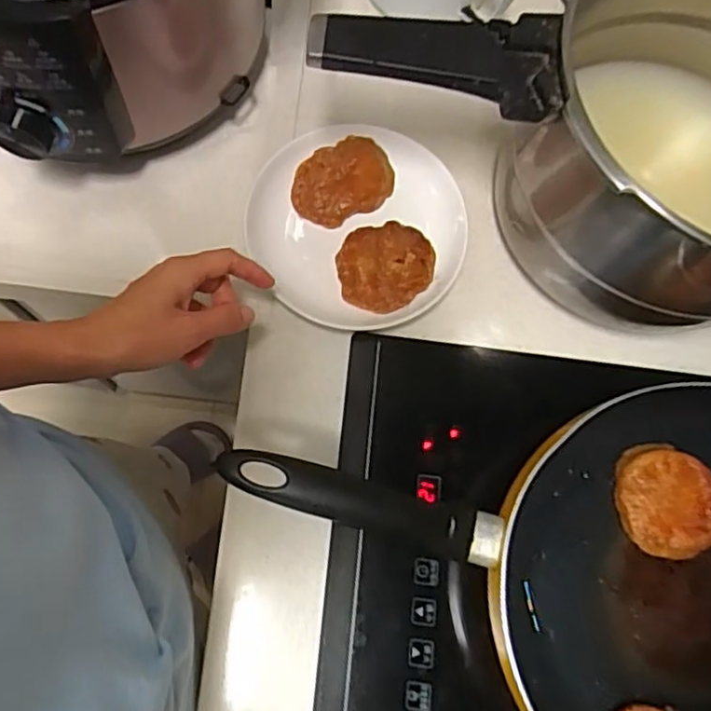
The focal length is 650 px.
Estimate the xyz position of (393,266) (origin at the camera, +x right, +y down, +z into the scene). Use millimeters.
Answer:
(27, -70, 511)

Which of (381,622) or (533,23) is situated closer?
(533,23)

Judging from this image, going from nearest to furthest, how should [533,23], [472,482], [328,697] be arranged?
[533,23] < [328,697] < [472,482]

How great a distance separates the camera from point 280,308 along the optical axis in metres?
0.510

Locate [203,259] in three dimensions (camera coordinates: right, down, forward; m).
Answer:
(-0.101, -0.064, 0.414)

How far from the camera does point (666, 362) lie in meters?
0.532

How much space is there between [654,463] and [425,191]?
0.260 m

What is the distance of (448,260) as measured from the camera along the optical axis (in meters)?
0.525

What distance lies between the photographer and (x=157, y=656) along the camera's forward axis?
33.8 centimetres

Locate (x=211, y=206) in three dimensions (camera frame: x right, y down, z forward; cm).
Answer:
(-12.2, -12.6, 53.0)

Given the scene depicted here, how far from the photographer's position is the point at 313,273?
516 millimetres

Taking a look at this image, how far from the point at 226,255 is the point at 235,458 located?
13.6cm

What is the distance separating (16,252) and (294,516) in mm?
313

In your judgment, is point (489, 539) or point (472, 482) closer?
point (489, 539)

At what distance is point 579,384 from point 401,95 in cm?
28.8

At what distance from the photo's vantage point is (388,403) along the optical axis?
50.6cm

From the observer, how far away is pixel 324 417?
502 millimetres

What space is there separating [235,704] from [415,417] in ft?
0.790

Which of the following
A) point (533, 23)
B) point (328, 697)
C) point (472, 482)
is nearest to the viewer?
point (533, 23)

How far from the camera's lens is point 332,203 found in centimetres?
52.5

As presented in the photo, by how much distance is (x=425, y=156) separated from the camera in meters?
0.531

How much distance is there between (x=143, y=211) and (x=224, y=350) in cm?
67.5

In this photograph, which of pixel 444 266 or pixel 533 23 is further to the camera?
pixel 444 266
